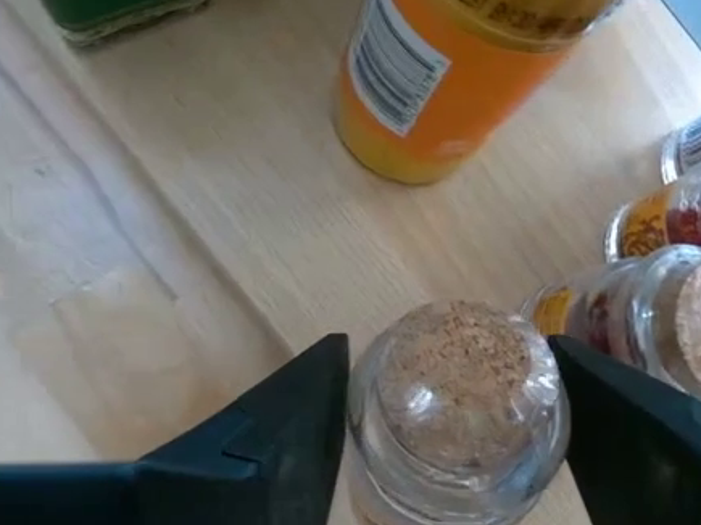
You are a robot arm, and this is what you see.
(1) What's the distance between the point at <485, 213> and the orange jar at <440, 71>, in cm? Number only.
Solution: 8.7
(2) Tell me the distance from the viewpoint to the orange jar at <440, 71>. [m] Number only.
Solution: 0.135
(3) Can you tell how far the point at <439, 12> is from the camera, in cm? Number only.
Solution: 12.0
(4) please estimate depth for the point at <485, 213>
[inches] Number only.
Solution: 8.3
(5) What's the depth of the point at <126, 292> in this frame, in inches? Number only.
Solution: 7.1
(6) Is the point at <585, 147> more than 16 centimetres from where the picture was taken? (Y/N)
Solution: Y
